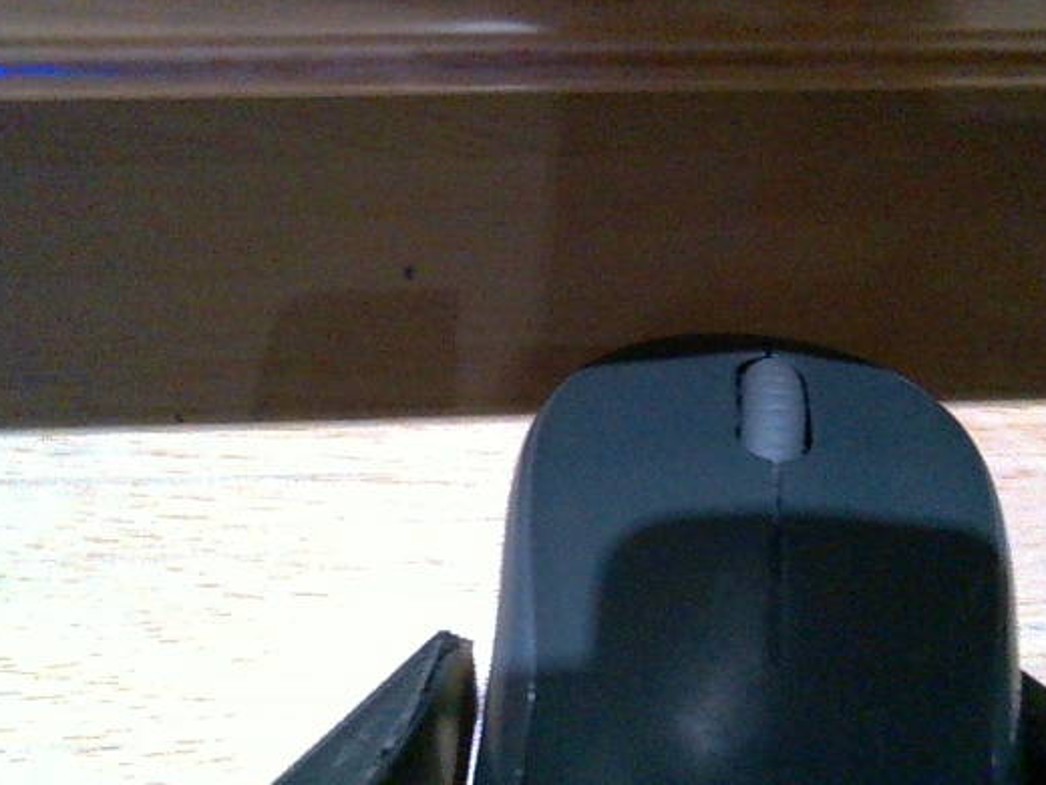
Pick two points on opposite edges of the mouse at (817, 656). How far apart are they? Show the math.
Actual size ≈ 5.5 cm
Edges: (494, 653), (1017, 658)
Size in the image = sqrt((1017 - 494)^2 + (658 - 653)^2) = 523 px
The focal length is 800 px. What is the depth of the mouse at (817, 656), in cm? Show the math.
Distance from the camera = focal length * actual size / size in the image = 800 * 5.5 / 523 = 8.4 cm
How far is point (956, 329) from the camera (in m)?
0.129
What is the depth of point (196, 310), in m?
0.126
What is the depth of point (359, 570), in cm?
11.1
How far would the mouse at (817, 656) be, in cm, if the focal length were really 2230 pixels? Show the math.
Distance from the camera = focal length * actual size / size in the image = 2230 * 5.5 / 523 = 23.5 cm
